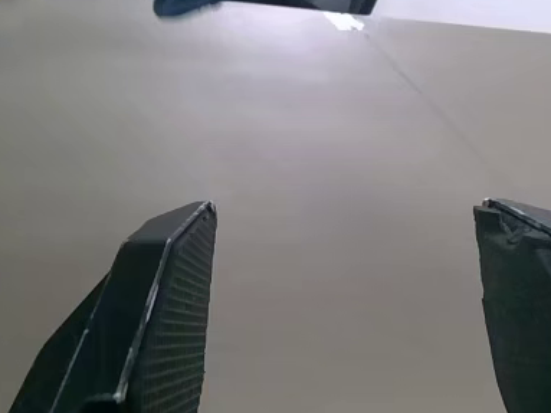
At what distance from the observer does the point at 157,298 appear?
7.1 cm

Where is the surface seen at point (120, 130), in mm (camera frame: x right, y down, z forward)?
(-105, -52, 386)

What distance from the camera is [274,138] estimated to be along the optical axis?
1.340 ft

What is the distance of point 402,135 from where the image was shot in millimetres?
445

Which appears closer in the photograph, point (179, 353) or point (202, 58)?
point (179, 353)

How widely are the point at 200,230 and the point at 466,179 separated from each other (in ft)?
1.128

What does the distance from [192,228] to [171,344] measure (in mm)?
20

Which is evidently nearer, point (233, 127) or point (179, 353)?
point (179, 353)

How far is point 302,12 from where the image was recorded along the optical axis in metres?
0.713

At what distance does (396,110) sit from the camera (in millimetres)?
491

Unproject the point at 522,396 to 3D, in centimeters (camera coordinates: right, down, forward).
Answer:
(3.4, 2.6, 7.9)

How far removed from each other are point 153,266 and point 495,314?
0.178 feet

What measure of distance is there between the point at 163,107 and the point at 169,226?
1.156 feet

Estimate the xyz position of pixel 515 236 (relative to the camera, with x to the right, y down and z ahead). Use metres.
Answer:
(0.036, 0.004, 0.083)

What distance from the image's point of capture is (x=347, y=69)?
555 millimetres

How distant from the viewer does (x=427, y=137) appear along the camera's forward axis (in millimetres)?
450

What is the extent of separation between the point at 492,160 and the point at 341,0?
0.645 meters

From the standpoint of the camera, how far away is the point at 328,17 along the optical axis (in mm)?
707

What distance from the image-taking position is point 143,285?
0.238 ft

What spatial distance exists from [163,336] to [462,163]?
15.17 inches
